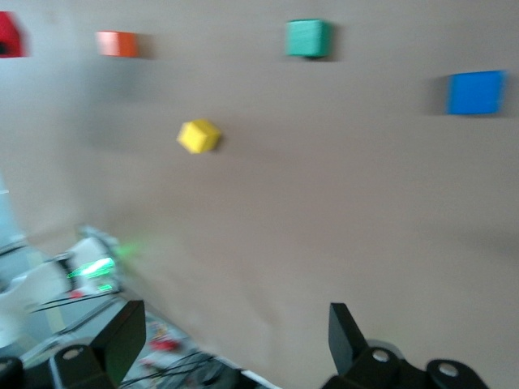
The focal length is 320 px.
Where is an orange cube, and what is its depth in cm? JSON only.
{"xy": [116, 44], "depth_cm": 66.3}
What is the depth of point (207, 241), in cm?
79.9
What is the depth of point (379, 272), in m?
0.581
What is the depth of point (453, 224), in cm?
49.0
